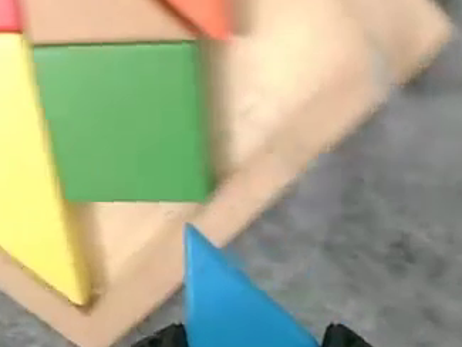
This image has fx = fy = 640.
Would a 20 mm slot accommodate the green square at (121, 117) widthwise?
nope
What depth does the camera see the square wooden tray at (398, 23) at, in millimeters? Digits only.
128
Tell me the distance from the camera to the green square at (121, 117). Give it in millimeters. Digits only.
139
